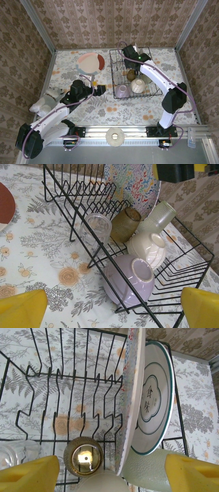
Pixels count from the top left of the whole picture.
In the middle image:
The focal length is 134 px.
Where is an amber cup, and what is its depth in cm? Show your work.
Location: (125, 224)
Endpoints: (114, 239), (134, 209)
Size in the image = √((134 − 114)² + (239 − 209)²) = 36 px
Physical size ≈ 9.7 cm
Depth = focal length × physical size / size in the image = 134 × 9.7 / 36 = 36.1 cm
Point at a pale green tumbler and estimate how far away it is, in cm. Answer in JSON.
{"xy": [155, 220], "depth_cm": 39.9}
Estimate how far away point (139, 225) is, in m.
0.427
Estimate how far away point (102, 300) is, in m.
0.279
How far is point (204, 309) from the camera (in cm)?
7.1
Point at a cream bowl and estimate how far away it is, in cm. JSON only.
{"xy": [147, 249], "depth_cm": 32.9}
